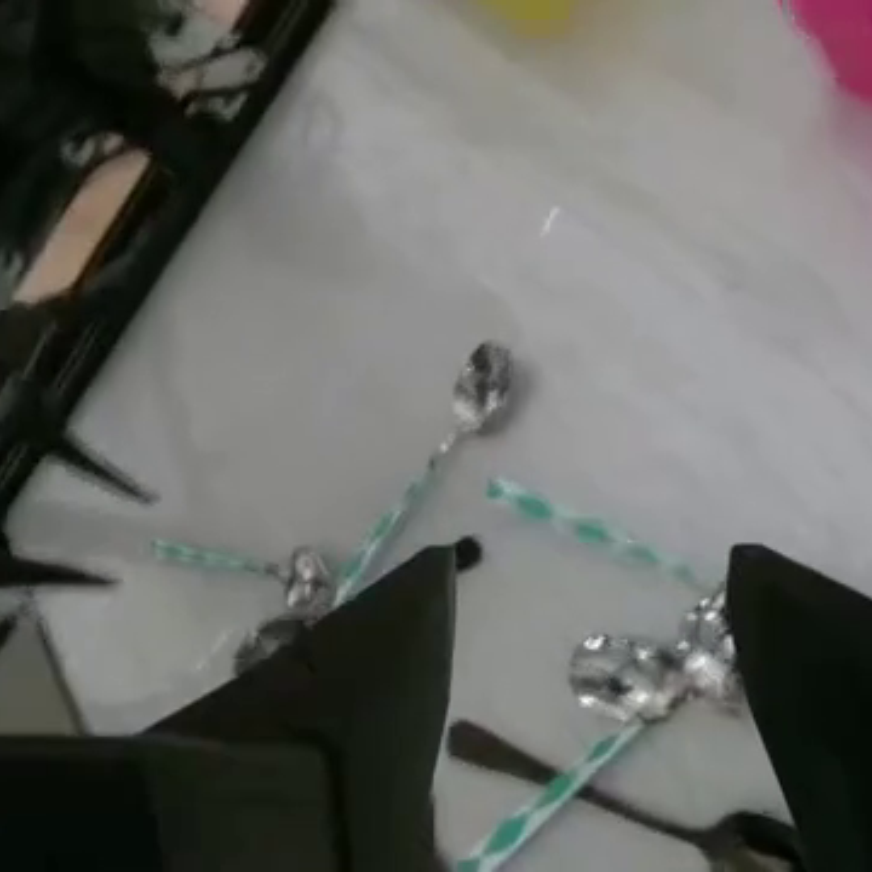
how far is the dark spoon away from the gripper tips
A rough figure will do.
roughly 309mm
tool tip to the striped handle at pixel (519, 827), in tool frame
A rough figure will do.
left: 8mm, then down: 237mm, then forward: 178mm
